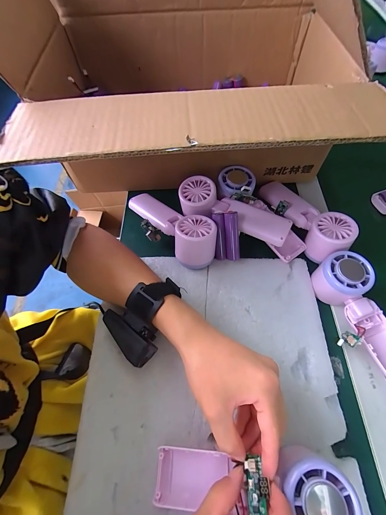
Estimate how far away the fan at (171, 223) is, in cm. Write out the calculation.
Edges: (143, 193), (209, 264)
Physical span ≈ 14.3 cm
Span in pixels = √((209 − 143)² + (264 − 193)²) = 97 px
Focal length ≈ 240 px
Depth = focal length × physical span ÷ span in pixels = 240 × 14.3 ÷ 97 = 35.4 cm
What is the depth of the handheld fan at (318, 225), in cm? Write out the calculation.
Edges: (258, 192), (355, 240)
Physical span ≈ 16.5 cm
Span in pixels = √((355 − 258)² + (240 − 192)²) = 108 px
Depth = focal length × physical span ÷ span in pixels = 240 × 16.5 ÷ 108 = 36.7 cm
